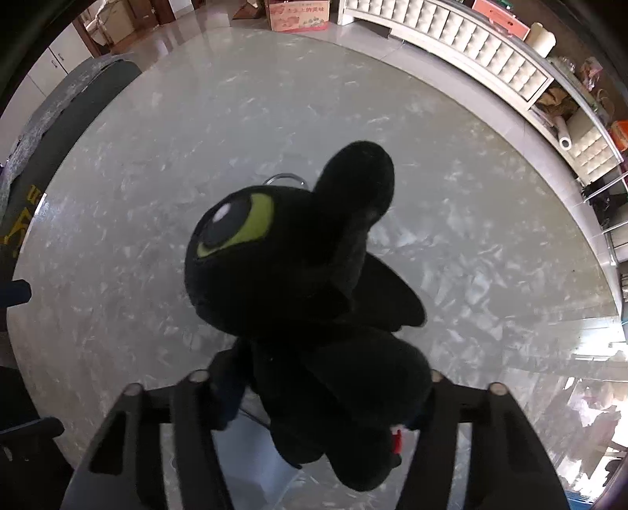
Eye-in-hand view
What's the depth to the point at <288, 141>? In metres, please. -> 0.159 m.
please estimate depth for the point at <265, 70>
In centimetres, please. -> 18.4 cm.
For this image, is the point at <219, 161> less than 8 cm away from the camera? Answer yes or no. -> No.
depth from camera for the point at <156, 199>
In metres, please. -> 0.146 m.
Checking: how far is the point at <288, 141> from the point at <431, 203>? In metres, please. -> 0.112 m.
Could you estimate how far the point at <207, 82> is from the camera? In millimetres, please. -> 180 mm.
